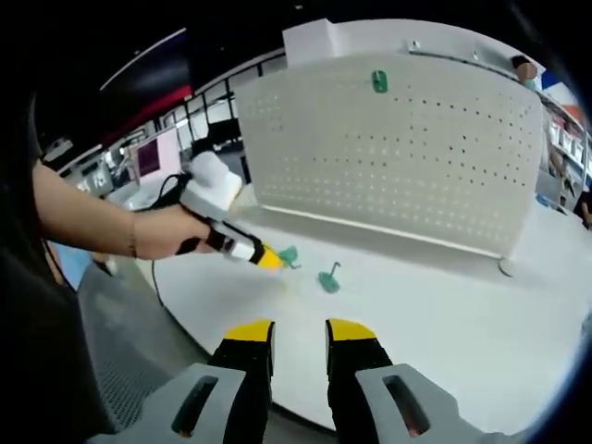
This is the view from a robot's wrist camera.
Out of the point at (421, 302) and the point at (304, 129), the one further from the camera is the point at (304, 129).
The point at (193, 234) appears at a camera distance of 21.9 cm.
Between the point at (188, 365) and the point at (439, 173), the nearer to the camera turns out to be the point at (188, 365).
Measured from the camera, the point at (376, 78) is 24.9 cm away.
From the viewpoint of this photo, the point at (148, 245) is 18.1 cm away.
